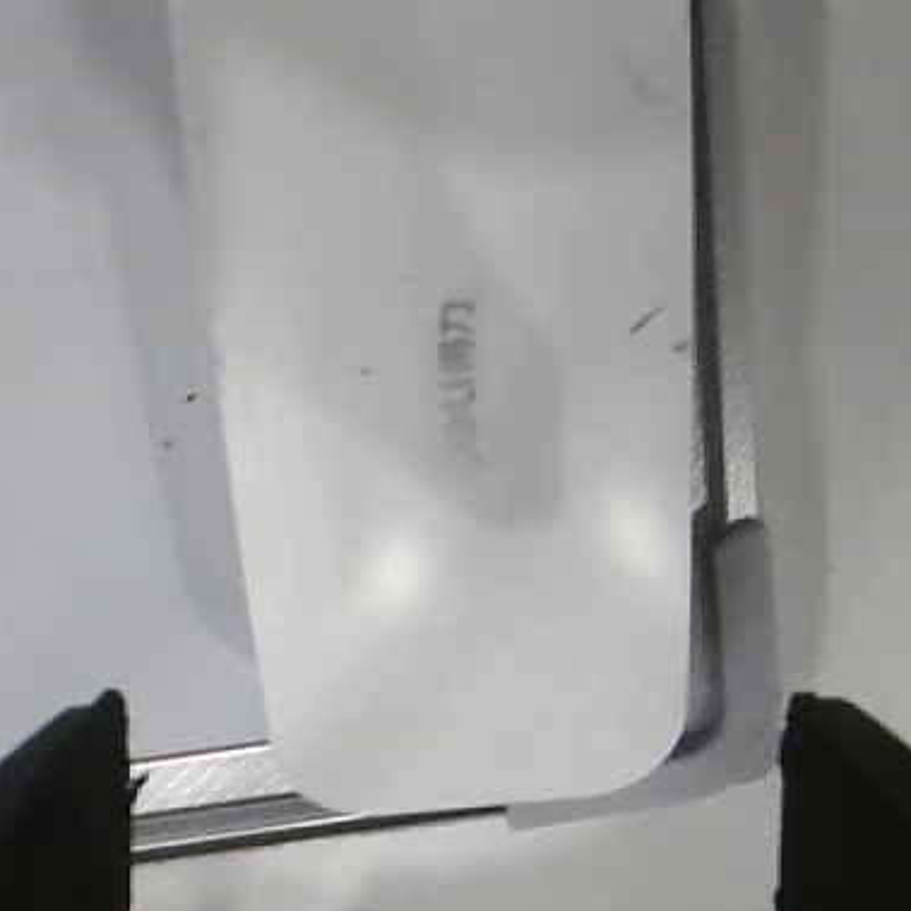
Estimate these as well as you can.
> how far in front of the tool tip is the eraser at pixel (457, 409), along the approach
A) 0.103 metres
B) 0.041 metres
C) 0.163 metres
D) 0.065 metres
B
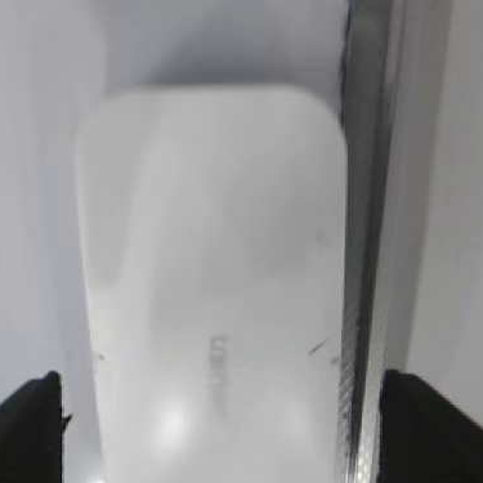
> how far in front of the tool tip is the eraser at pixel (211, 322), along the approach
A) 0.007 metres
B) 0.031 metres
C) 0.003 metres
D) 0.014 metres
B
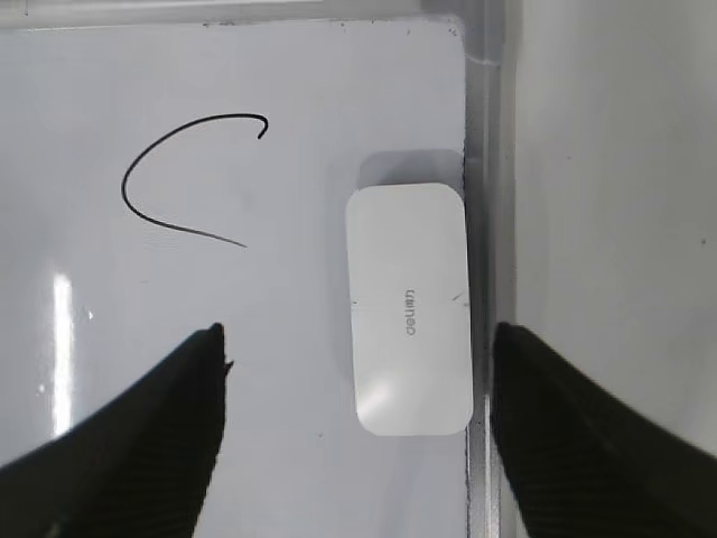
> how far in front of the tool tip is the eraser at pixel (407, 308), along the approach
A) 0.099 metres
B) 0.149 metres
B
